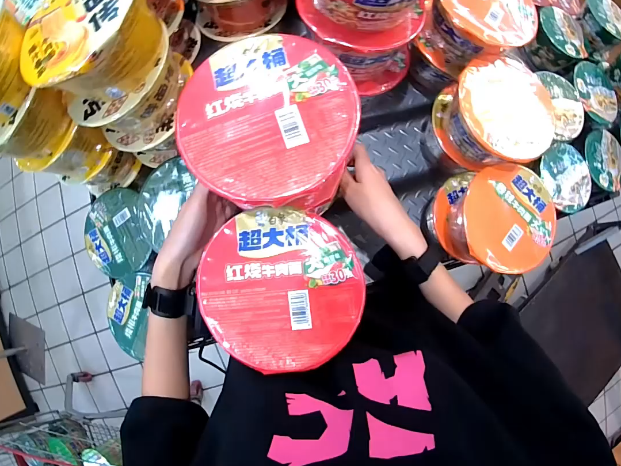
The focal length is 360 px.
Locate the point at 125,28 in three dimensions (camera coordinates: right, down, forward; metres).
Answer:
(-0.160, -0.173, 0.236)

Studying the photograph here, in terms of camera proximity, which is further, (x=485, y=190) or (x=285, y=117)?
(x=485, y=190)

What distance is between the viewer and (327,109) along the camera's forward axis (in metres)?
0.267

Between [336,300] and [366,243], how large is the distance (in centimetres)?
33.9

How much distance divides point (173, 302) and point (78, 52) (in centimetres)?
27.9

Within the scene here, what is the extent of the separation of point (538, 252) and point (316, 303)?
0.315 metres

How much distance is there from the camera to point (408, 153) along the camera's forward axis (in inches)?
23.29

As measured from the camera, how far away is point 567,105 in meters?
0.476

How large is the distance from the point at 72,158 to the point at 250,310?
334mm

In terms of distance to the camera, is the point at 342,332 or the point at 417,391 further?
the point at 342,332

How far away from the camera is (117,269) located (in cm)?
51.6

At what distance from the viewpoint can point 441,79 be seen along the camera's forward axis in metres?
0.495

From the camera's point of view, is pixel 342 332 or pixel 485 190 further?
pixel 485 190

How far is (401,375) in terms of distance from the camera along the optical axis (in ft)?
0.841

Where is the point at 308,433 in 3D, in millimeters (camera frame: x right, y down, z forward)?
(-3, 147, 231)

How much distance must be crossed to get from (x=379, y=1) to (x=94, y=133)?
39.2cm

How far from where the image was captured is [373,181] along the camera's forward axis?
413 millimetres

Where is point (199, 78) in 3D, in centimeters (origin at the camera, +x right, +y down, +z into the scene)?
(-9.6, -13.0, 27.2)

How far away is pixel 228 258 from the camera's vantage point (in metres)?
0.310

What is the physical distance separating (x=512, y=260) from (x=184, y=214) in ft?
1.315

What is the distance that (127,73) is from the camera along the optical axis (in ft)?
0.936
